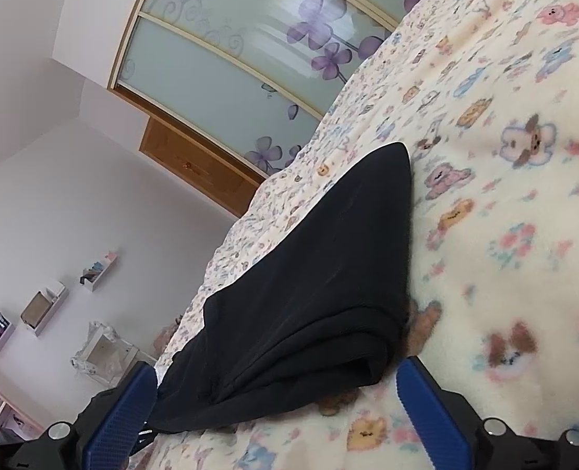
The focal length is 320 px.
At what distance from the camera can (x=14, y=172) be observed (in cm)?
242.9

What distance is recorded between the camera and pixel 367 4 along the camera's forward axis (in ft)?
5.284

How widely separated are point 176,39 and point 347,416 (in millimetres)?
2651

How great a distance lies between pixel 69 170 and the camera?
9.319 ft

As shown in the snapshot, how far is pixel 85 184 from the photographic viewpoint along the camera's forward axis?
2873 millimetres

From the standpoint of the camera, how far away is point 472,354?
0.094 m

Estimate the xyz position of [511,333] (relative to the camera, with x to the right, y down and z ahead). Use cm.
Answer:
(7.4, 3.0, 8.4)

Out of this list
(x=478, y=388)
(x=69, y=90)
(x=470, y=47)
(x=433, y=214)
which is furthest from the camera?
(x=69, y=90)

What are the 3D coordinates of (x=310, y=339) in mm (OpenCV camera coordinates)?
(10, 50, 150)

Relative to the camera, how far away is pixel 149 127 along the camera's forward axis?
3.134 m

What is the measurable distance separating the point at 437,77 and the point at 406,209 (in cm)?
23.6

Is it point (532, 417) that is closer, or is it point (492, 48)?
point (532, 417)

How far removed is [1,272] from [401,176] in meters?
3.078

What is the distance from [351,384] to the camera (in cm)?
13.8

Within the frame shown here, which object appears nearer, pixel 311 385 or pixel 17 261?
pixel 311 385

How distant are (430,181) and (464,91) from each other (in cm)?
11.3

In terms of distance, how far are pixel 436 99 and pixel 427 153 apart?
9.7cm

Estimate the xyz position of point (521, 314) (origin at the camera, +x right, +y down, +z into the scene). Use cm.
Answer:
(7.7, 2.4, 8.4)

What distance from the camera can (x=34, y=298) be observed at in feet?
6.469

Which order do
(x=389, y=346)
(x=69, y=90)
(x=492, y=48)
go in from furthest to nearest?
(x=69, y=90) → (x=492, y=48) → (x=389, y=346)

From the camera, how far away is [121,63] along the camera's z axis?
2.242 meters

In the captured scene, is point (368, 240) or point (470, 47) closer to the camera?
point (368, 240)

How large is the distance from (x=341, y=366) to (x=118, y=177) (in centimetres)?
364.0
